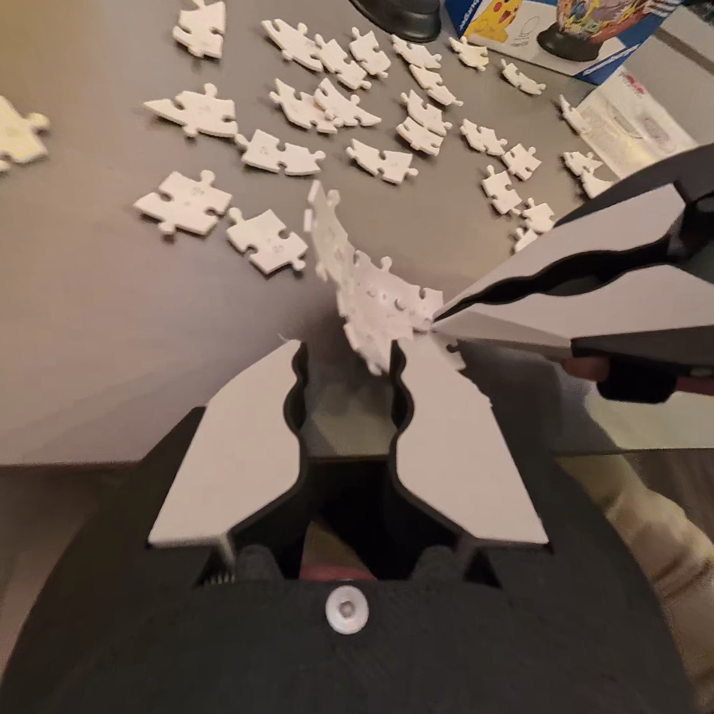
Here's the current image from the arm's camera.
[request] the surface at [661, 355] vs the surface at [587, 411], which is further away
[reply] surface at [587, 411]
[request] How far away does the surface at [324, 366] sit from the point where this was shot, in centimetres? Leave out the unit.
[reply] 15.6
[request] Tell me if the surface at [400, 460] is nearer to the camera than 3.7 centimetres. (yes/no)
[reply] No.
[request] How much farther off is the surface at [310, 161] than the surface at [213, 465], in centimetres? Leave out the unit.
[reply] 11.6
